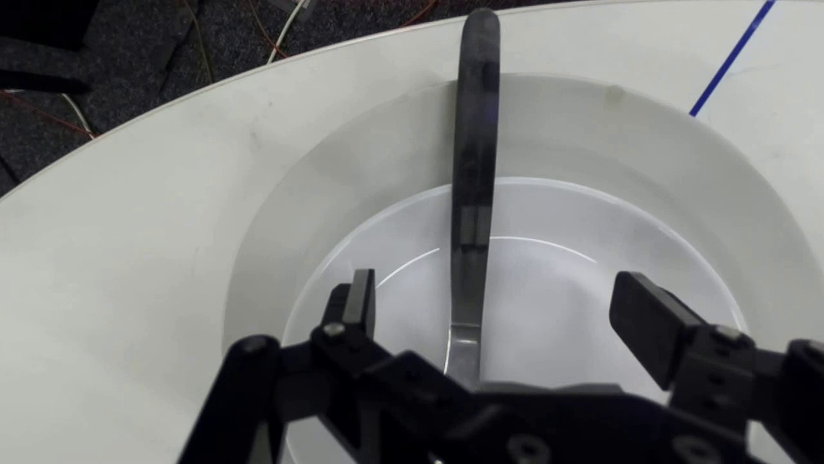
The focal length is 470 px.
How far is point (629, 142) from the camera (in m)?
0.17
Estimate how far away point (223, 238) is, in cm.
22.6
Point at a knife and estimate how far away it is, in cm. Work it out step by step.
Location: (476, 162)
Edges: (451, 195), (493, 197)
Size in pixels = √((493 - 451)² + (197 - 195)²) = 42 px
Real size ≈ 1.5 cm
Distance from the camera = focal length · real size / size in pixels = 470 · 1.5 / 42 = 16.8 cm
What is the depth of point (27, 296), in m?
0.25
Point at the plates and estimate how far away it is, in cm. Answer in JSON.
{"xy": [676, 162], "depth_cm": 16.8}
